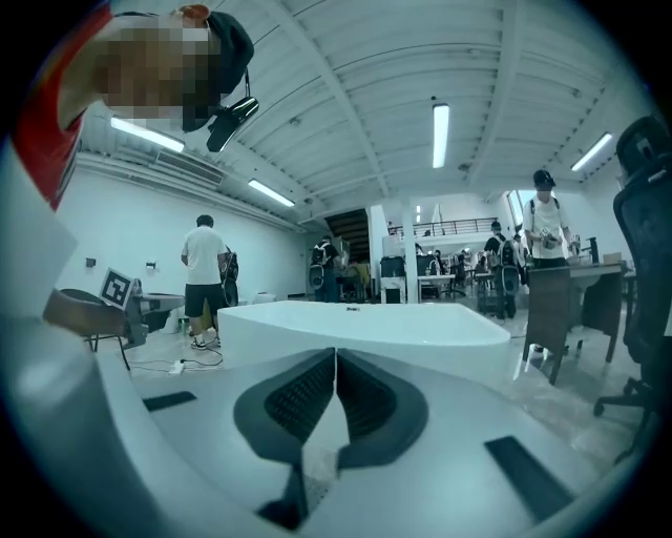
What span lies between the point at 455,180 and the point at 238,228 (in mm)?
5272

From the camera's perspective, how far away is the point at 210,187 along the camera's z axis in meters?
2.432

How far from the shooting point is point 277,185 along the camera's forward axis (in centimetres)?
310.3

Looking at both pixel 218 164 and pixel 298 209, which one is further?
pixel 298 209

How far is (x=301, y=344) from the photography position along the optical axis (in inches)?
21.64

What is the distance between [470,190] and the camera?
273.5 centimetres

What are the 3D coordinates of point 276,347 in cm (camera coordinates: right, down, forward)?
(-26.2, 33.2, 61.5)

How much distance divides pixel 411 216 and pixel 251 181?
332.1 cm

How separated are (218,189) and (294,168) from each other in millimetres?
1858

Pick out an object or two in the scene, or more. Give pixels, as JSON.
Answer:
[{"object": "bathtub", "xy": [357, 322]}]

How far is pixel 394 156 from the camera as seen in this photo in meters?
2.371

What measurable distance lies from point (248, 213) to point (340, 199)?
2.434m

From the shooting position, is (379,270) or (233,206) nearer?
(233,206)

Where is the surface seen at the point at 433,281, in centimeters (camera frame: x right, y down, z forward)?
(200.8, 23.6, 304.6)

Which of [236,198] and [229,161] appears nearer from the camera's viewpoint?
[229,161]

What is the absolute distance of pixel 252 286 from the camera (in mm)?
3862

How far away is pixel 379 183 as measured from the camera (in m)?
2.965

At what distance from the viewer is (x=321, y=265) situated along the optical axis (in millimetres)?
3035
